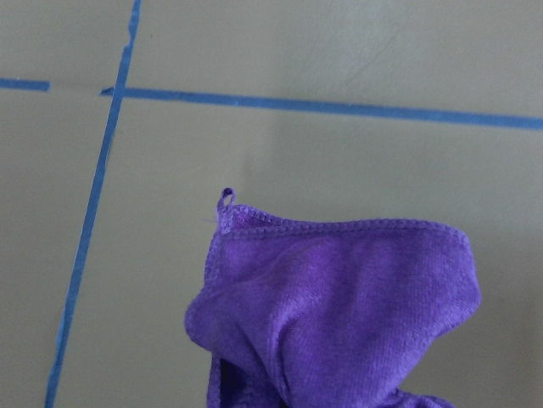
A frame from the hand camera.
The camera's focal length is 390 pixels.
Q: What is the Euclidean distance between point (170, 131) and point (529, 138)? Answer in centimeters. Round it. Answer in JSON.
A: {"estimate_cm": 30}
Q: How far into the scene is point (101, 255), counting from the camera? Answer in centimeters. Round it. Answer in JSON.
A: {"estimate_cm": 34}
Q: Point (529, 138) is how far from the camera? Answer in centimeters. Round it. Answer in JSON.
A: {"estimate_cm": 31}
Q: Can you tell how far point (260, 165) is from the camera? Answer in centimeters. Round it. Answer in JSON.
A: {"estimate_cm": 34}
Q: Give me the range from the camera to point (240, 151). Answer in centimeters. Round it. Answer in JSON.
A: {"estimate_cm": 34}
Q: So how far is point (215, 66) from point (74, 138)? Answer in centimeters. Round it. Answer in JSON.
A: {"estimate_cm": 15}
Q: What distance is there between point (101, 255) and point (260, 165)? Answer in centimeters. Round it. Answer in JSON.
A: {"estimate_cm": 16}
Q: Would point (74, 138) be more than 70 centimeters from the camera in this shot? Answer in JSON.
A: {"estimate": false}
